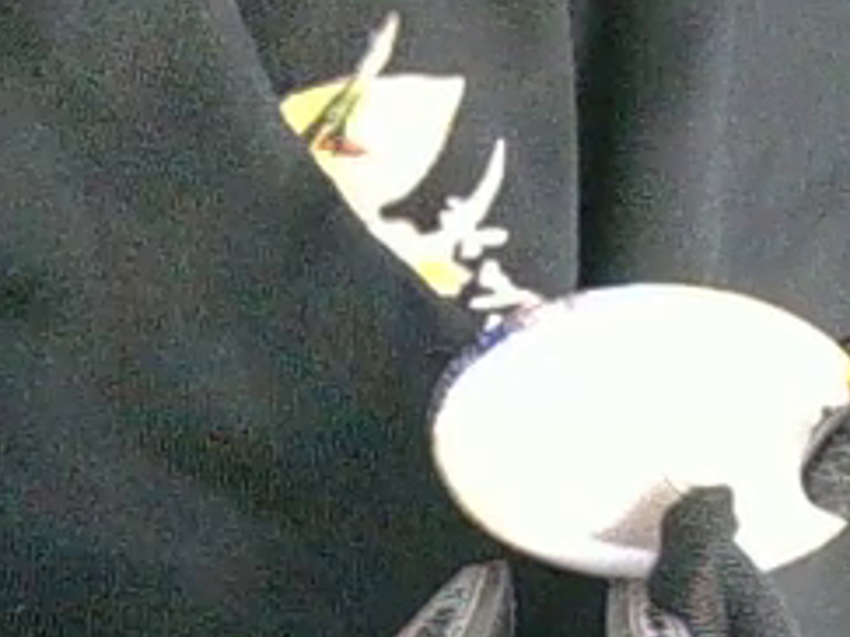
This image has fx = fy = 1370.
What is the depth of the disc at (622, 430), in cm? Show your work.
Real span ≈ 3.5 cm
Edges: (435, 430), (816, 430)
Span in pixels = 816 - 435 = 381 px
Depth = focal length · real span / span in pixels = 1370 · 3.5 / 381 = 12.6 cm
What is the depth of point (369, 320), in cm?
17.1
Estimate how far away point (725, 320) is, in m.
0.116
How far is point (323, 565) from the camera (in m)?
0.170
